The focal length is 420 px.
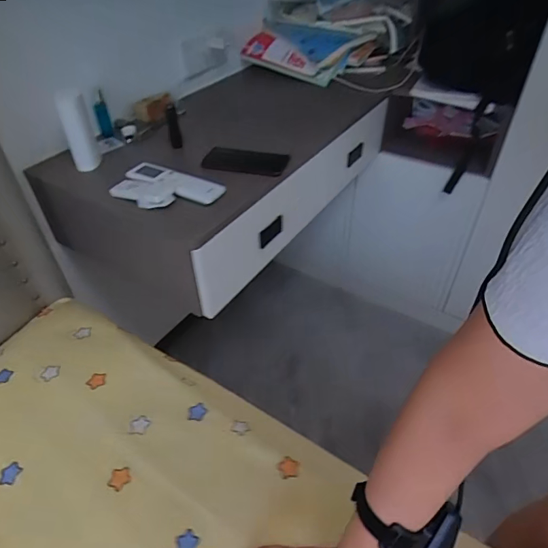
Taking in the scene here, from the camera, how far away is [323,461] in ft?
2.03

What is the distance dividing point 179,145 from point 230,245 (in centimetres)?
31.8

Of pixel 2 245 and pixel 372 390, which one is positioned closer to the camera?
pixel 2 245

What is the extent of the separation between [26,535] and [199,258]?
0.44 meters

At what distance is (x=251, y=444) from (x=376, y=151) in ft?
3.06

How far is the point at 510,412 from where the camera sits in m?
0.34

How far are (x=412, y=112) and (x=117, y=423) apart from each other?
1267 millimetres

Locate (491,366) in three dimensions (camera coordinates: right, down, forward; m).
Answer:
(0.174, 0.074, 0.336)

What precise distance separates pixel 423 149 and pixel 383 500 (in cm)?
114.6

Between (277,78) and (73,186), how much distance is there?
0.82 meters

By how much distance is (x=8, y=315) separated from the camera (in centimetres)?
79.9

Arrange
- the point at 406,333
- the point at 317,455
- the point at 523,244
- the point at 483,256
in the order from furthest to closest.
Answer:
the point at 406,333 → the point at 483,256 → the point at 317,455 → the point at 523,244

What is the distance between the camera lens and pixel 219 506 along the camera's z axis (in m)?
0.55

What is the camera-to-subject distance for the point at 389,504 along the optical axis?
0.40 metres

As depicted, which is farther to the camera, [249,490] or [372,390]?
[372,390]

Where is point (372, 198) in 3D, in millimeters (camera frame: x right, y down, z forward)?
(298, -228, 1271)

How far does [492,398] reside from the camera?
342 mm

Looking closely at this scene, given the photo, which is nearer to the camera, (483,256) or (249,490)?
(249,490)

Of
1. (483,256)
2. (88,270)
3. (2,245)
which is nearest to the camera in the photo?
(2,245)

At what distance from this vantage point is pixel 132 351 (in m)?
0.76

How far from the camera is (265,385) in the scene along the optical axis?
1.33 metres

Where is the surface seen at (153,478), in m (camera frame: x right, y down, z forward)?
(-0.168, 0.286, 0.587)

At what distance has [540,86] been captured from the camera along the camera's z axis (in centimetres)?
95.2
